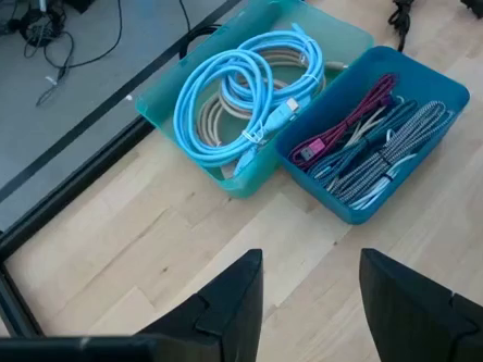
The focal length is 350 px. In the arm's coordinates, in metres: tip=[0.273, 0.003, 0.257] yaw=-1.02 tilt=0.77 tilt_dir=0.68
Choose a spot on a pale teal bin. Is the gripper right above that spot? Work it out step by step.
Pale teal bin: pixel (331, 30)
Where the gripper would land: (322, 324)
Error right in the picture ~ 0.031 m
Error up in the picture ~ 0.353 m
Picture right, in the arm's axes = (cos(yaw), sin(yaw)) = (cos(-1.02), sin(-1.02)) = (0.523, -0.852)
Picture up, in the arm's axes = (-sin(yaw), cos(yaw)) = (0.852, 0.523)
Move = error right * picture right + error up * picture up = 0.031 * (0.523, -0.852) + 0.353 * (0.852, 0.523) = (0.317, 0.158) m
Target = tip + move = (0.273, 0.003) + (0.317, 0.158) = (0.590, 0.161) m
Length of the move = sqrt(0.317**2 + 0.158**2) = 0.354 m
Lined up (within 0.02 m)? 0.354 >= 0.02, so no
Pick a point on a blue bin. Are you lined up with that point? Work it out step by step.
Blue bin: pixel (424, 86)
Where the gripper would land: (322, 324)
Error right in the picture ~ 0.132 m
Error up in the picture ~ 0.252 m
Picture right, in the arm's axes = (cos(yaw), sin(yaw)) = (cos(-1.02), sin(-1.02)) = (0.523, -0.852)
Picture up, in the arm's axes = (-sin(yaw), cos(yaw)) = (0.852, 0.523)
Move = error right * picture right + error up * picture up = 0.132 * (0.523, -0.852) + 0.252 * (0.852, 0.523) = (0.284, 0.019) m
Target = tip + move = (0.273, 0.003) + (0.284, 0.019) = (0.557, 0.022) m
Length of the move = sqrt(0.284**2 + 0.019**2) = 0.285 m
Lined up (within 0.02 m)? 0.285 >= 0.02, so no
